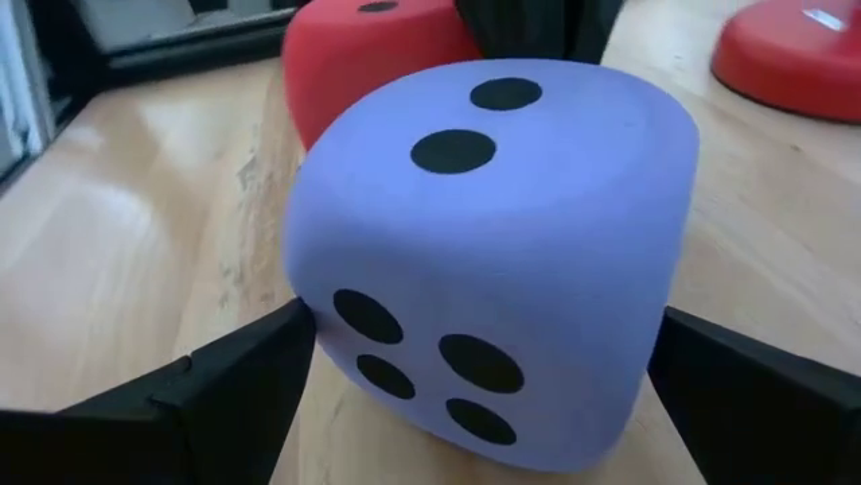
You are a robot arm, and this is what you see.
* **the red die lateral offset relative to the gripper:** left: 3.2 centimetres
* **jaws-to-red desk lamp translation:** right: 18.0 centimetres, up: 7.0 centimetres, forward: 15.9 centimetres
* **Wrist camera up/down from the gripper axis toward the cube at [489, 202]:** up
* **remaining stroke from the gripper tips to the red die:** 4.2 centimetres
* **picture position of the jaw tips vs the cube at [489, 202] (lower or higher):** lower
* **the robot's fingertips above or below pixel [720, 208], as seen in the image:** below
